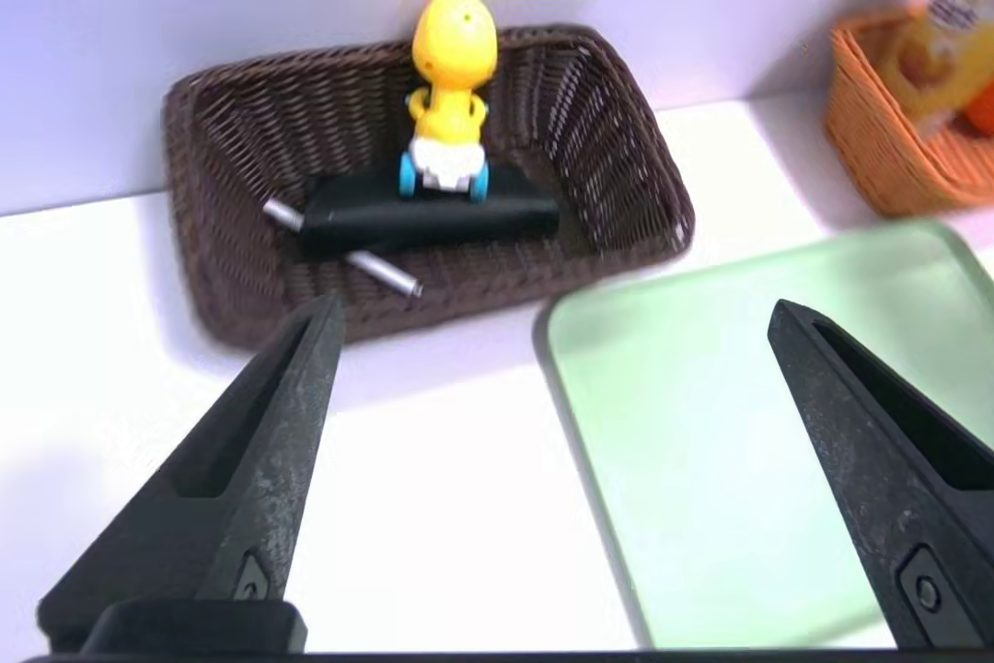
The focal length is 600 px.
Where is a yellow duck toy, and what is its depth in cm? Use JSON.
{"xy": [454, 49], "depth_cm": 36.4}
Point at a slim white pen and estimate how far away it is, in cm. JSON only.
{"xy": [278, 210], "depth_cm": 43.1}
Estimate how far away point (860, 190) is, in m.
0.528
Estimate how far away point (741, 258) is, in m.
0.486
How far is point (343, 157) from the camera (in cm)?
44.6
